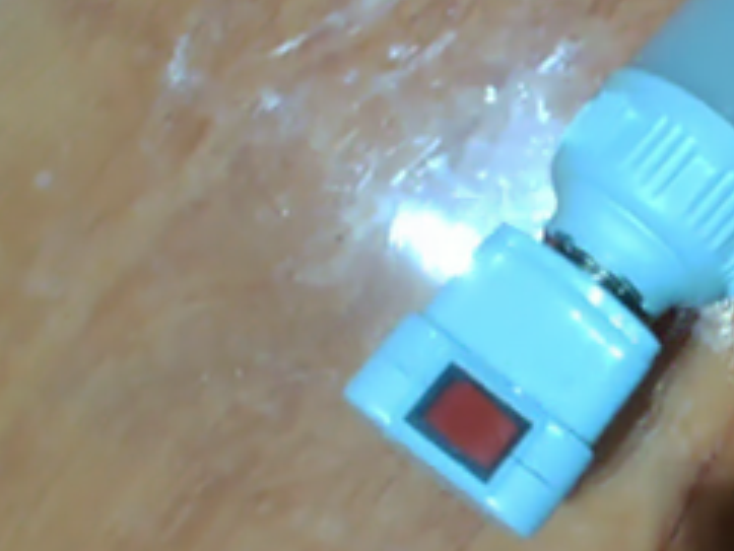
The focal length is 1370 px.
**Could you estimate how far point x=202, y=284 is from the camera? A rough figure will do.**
About 34 cm from the camera.

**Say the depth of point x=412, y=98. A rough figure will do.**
About 32 cm.

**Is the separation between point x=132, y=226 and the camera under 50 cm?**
yes

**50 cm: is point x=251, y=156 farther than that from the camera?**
no

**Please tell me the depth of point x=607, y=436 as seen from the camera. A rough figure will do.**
Depth: 31 cm.

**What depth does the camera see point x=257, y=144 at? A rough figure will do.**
Maybe 33 cm.

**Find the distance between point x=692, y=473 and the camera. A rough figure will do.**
That's 31 cm.

